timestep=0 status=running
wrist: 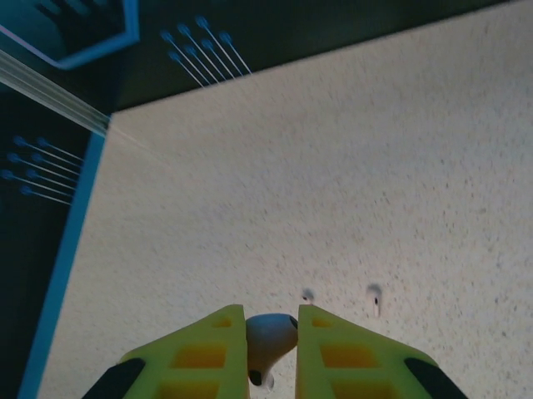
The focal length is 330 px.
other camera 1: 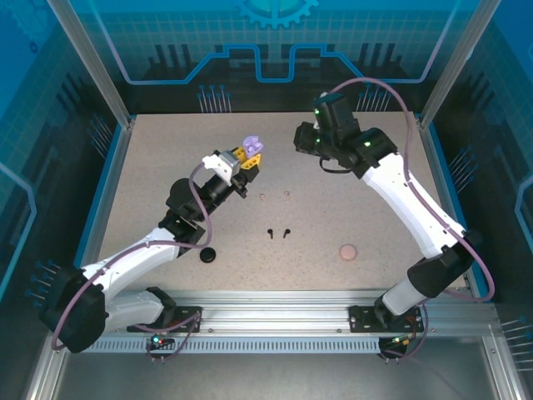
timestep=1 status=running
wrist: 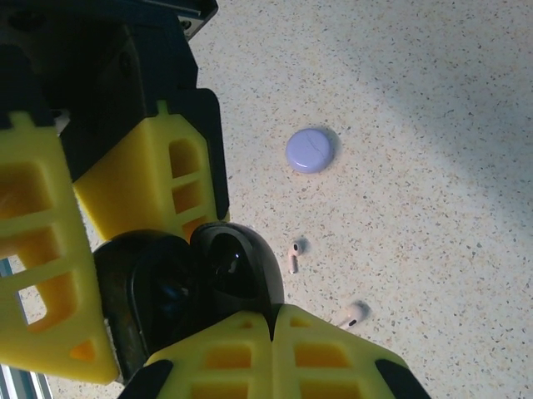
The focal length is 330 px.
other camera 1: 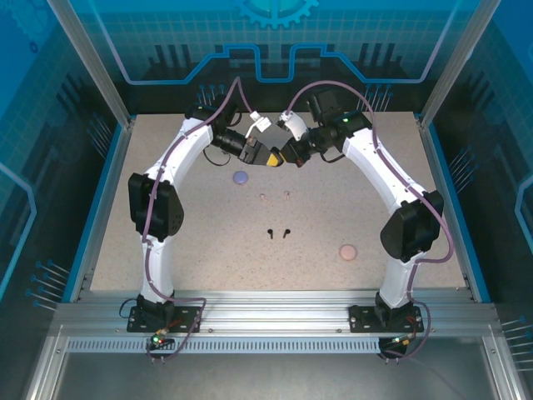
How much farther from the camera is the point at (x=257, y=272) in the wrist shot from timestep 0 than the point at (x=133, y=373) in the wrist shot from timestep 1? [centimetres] 38.8 centimeters
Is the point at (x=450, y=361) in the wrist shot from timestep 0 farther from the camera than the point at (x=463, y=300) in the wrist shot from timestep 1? Yep
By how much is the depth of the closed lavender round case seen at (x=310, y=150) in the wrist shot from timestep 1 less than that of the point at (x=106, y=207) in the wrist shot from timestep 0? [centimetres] 33.0 centimeters
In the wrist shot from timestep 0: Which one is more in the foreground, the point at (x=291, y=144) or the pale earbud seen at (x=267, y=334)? The pale earbud seen at (x=267, y=334)
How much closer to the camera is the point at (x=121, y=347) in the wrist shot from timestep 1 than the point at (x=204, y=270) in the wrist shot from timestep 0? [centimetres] 43.1 centimeters
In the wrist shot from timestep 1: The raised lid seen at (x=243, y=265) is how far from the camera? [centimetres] 8.2 centimeters
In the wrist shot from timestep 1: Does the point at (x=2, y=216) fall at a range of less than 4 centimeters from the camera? Nope
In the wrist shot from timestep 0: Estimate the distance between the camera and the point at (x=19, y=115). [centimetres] 65.7 centimeters
